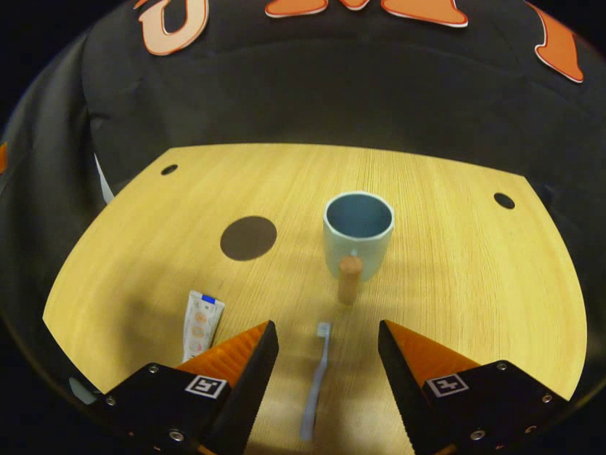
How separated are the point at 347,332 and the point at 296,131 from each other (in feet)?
1.586

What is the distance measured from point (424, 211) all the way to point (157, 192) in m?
0.605

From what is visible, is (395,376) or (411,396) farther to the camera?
(395,376)

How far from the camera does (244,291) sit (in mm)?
298

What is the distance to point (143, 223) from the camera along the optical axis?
0.427 meters

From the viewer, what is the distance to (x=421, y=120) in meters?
0.388

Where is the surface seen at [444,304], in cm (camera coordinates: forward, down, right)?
(24.1, 11.3, 17.8)

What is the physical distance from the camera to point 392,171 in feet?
1.480

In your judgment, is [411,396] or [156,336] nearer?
[411,396]

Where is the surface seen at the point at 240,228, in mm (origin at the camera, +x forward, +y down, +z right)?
(382, 2, -105)

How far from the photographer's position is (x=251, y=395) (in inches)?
3.18

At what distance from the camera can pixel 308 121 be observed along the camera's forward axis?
47.8 centimetres

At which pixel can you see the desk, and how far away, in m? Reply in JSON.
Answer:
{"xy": [475, 280], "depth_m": 0.255}

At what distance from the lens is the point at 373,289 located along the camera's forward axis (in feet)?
0.909

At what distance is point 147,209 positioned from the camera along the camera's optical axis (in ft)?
1.506

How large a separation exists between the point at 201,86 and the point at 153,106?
0.205m

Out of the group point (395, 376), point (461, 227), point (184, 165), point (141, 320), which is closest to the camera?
point (395, 376)

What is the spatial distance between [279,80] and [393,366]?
534 mm
